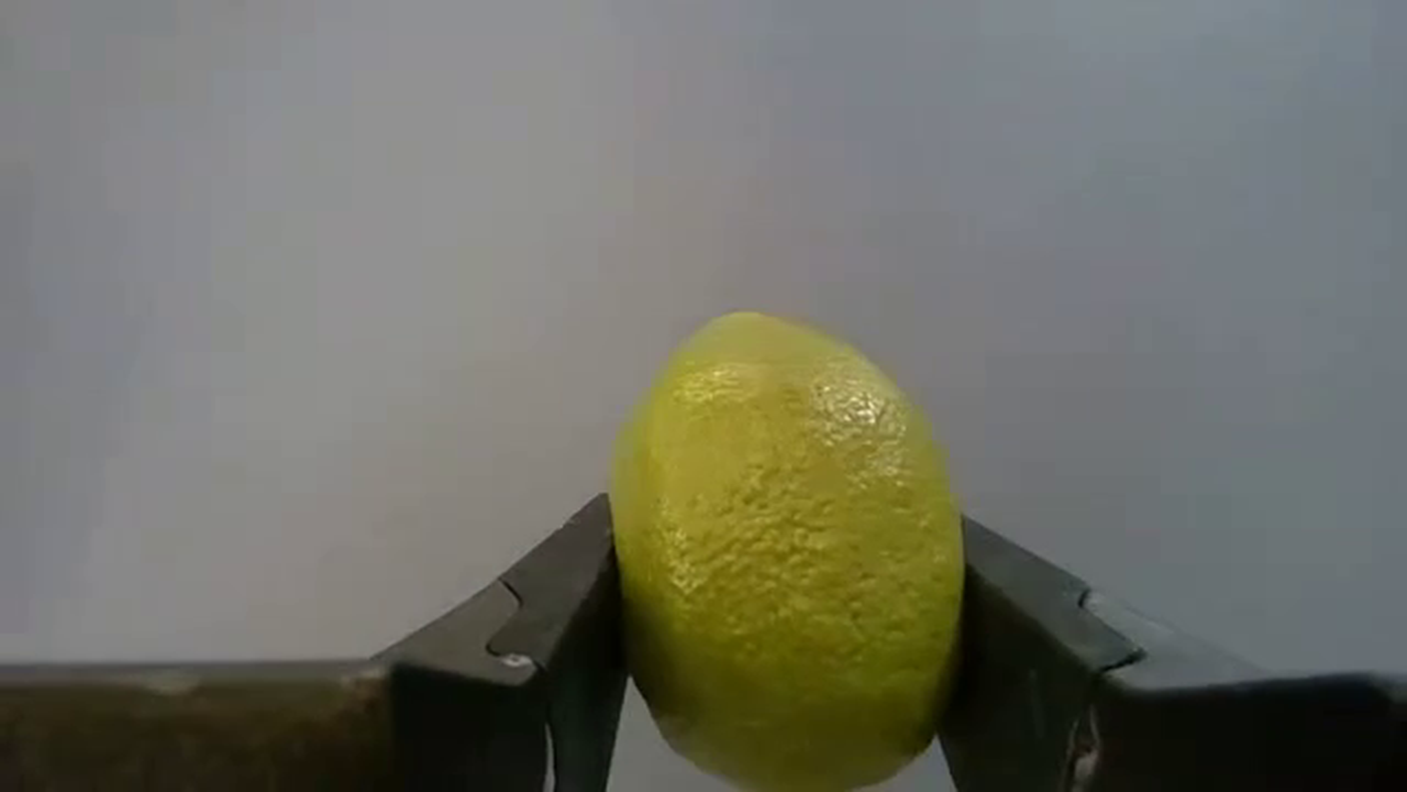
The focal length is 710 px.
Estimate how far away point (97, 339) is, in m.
0.161
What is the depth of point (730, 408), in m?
0.078
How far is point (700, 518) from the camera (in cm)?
7.4
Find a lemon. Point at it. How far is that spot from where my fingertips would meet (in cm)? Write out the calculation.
Where the fingertips would meet: at (775, 529), depth ≈ 11.0 cm
Lemon: at (788, 531), depth ≈ 7.3 cm
Forward = object depth - fingertip depth = 7.3 - 11.0 = -3.7 cm
Right of the fingertips ≈ -0.2 cm
Down from the fingertips ≈ -0.6 cm
Total distance = √(forward² + right² + down²) = √((-3.7)² + (-0.2)² + (-0.6)²) = 3.8 cm
